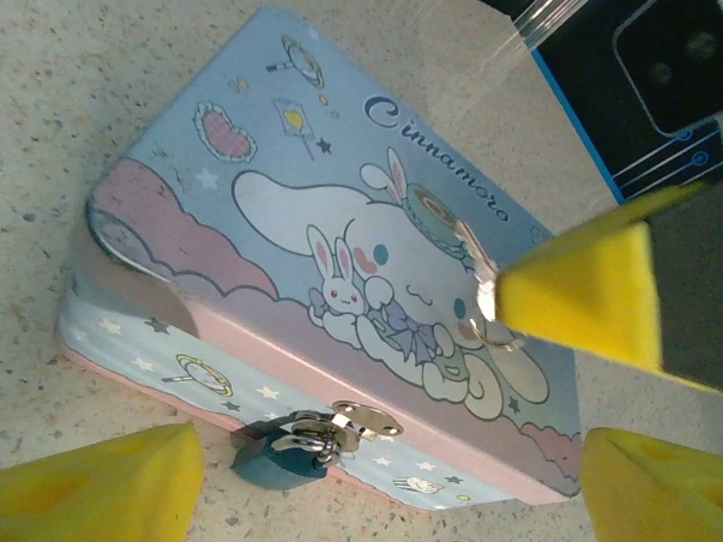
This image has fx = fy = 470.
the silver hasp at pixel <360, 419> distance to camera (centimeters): 13
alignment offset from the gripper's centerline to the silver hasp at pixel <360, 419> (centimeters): 1 to the left and 2 down
